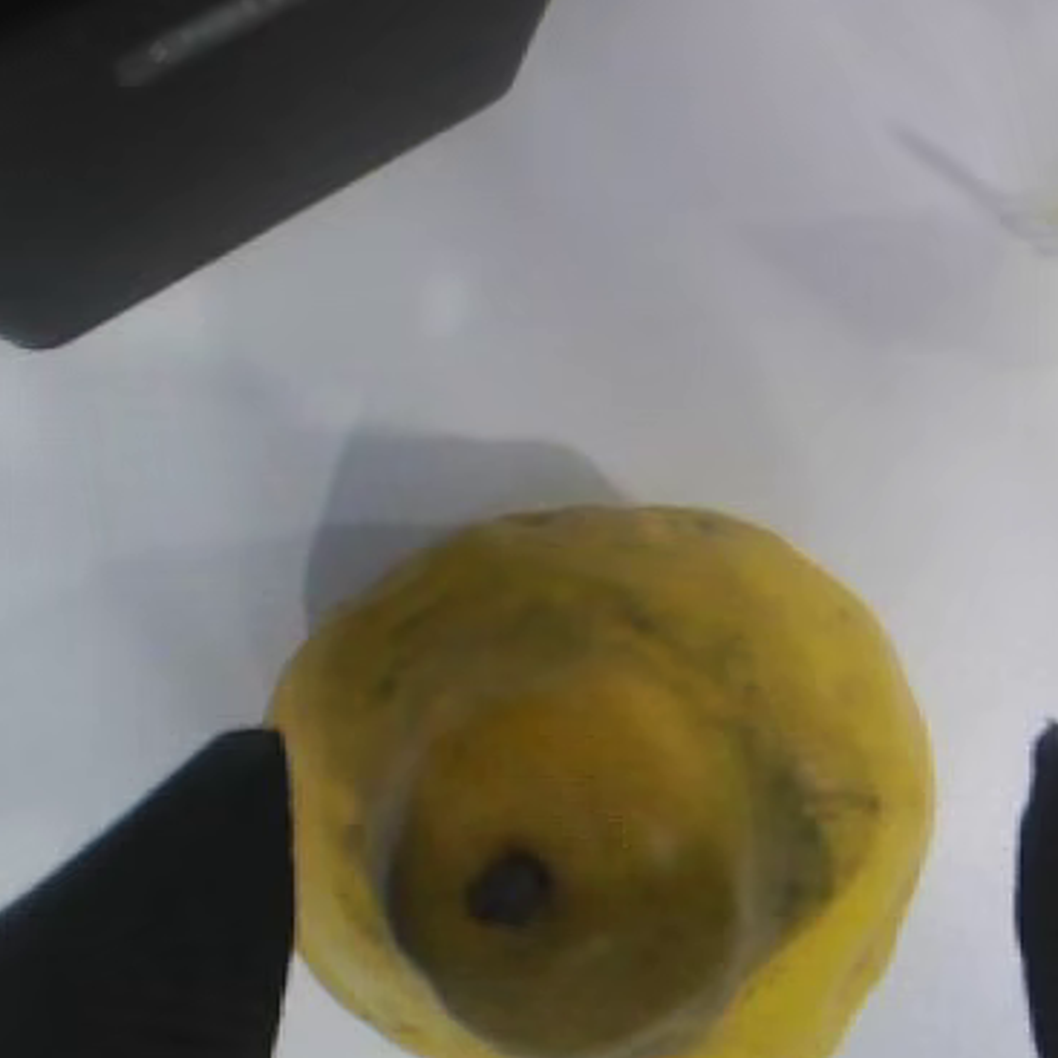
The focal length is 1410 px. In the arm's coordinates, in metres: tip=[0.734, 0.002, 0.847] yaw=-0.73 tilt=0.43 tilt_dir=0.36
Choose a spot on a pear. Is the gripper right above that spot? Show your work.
Pear: pixel (618, 820)
Where the gripper would land: (659, 826)
Offset right in the image ≈ -0.005 m
Offset up in the image ≈ 0.003 m
Image right, in the arm's axes = (cos(yaw), sin(yaw)) = (cos(-0.73), sin(-0.73)) = (0.745, -0.667)
Image up, in the arm's axes = (-sin(yaw), cos(yaw)) = (0.667, 0.745)
Move = offset right × image right + offset up × image up = -0.005 × (0.745, -0.667) + 0.003 × (0.667, 0.745) = (-0.002, 0.006) m
Goal = tip + move = (0.734, 0.002) + (-0.002, 0.006) = (0.732, 0.008) m
Distance to move = √((-0.002)² + 0.006²) = 0.006 m
Lined up (within 0.02 m)? 0.006 < 0.02, so yes
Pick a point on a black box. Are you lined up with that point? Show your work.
Black box: pixel (145, 44)
Where the gripper would land: (659, 826)
Offset right in the image ≈ -0.040 m
Offset up in the image ≈ 0.058 m
Image right, in the arm's axes = (cos(yaw), sin(yaw)) = (cos(-0.73), sin(-0.73)) = (0.745, -0.667)
Image up, in the arm's axes = (-sin(yaw), cos(yaw)) = (0.667, 0.745)
Move = offset right × image right + offset up × image up = -0.040 × (0.745, -0.667) + 0.058 × (0.667, 0.745) = (0.009, 0.070) m
Goal = tip + move = (0.734, 0.002) + (0.009, 0.070) = (0.743, 0.072) m
Distance to move = √(0.009² + 0.070²) = 0.071 m
Lined up (within 0.02 m)? 0.071 ≥ 0.02, so no
